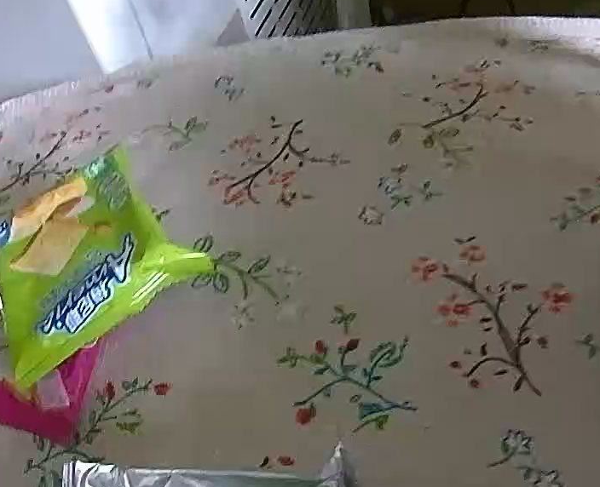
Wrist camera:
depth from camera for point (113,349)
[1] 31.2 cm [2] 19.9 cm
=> 2
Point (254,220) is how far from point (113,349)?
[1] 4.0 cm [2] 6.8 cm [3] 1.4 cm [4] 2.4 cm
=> 2
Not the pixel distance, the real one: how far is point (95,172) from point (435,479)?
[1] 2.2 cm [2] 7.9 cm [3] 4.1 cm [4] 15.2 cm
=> 4
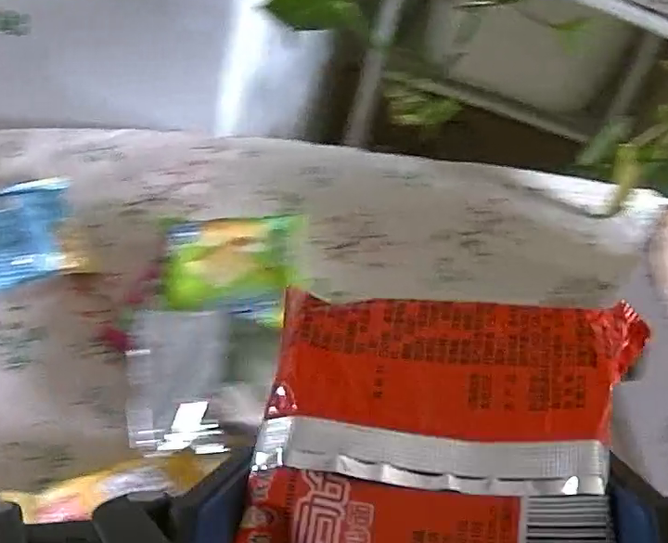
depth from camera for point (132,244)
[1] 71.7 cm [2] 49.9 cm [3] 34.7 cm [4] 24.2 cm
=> 3
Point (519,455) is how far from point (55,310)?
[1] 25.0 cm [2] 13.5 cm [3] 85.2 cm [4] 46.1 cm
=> 1
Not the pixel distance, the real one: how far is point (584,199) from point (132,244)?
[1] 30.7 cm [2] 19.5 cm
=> 1
